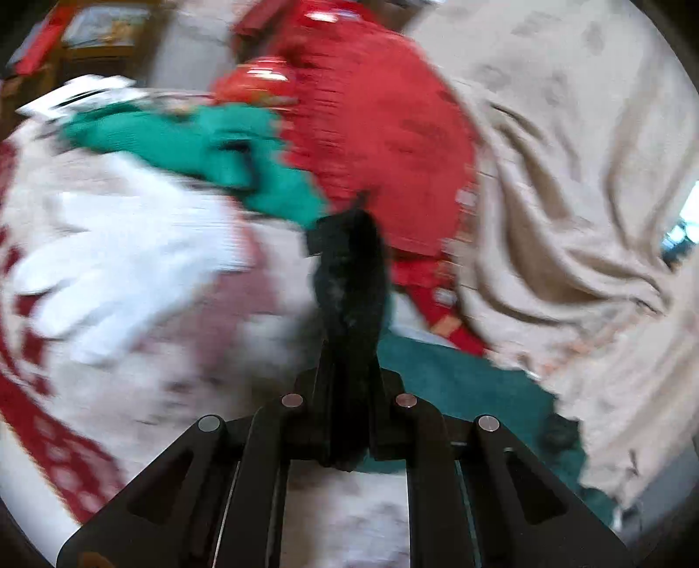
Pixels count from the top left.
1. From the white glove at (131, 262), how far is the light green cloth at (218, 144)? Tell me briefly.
~12.0 cm
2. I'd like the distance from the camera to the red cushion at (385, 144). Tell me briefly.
Around 27.5 cm.
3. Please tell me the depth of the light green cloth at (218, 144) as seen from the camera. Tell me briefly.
The light green cloth at (218, 144) sits about 18.2 cm away.
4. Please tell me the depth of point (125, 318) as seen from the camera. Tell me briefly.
The depth is 11.6 cm.
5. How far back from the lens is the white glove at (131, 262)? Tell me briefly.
Roughly 12.4 cm.
